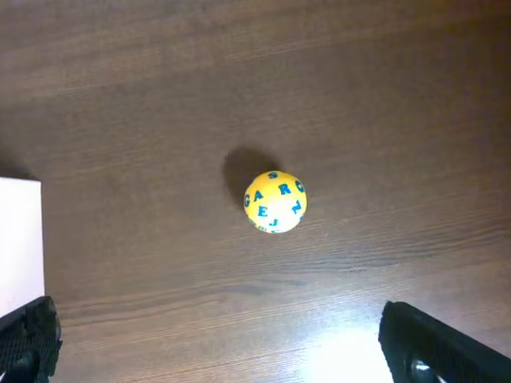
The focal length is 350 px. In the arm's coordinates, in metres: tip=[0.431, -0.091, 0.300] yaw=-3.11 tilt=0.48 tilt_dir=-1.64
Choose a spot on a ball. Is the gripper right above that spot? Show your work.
Ball: pixel (276, 201)
Going straight down, the gripper lands at: (212, 234)
Offset right in the image ≈ 0.061 m
Offset up in the image ≈ 0.037 m
Image right, in the arm's axes = (cos(yaw), sin(yaw)) = (cos(-3.11), sin(-3.11)) = (-1.000, -0.032)
Image up, in the arm's axes = (-sin(yaw), cos(yaw)) = (0.032, -1.000)
Move = offset right · image right + offset up · image up = 0.061 · (-1.000, -0.032) + 0.037 · (0.032, -1.000) = (-0.060, -0.039) m
Goal = tip + move = (0.431, -0.091) + (-0.060, -0.039) = (0.371, -0.130) m
Distance to move = √((-0.060)² + (-0.039)²) = 0.072 m
Lined up (within 0.02 m)? 0.072 ≥ 0.02, so no
